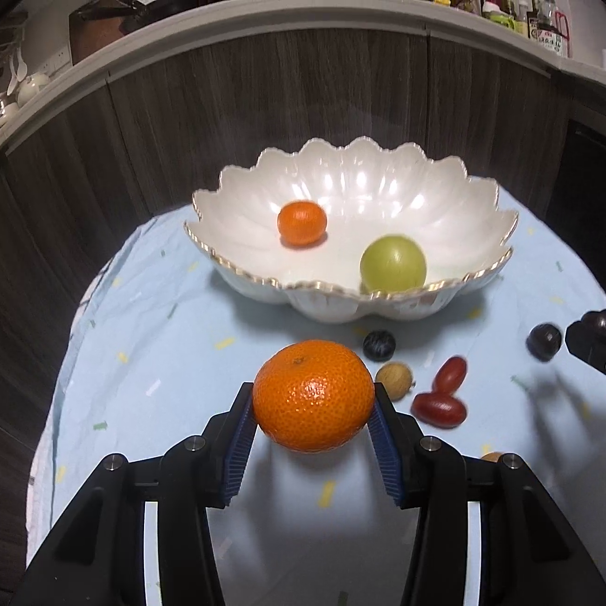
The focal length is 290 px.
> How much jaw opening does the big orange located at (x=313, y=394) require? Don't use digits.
Forty-four millimetres
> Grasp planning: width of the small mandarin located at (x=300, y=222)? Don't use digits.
Forty-five millimetres
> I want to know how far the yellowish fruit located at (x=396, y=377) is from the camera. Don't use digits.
One hundred fifty-six millimetres
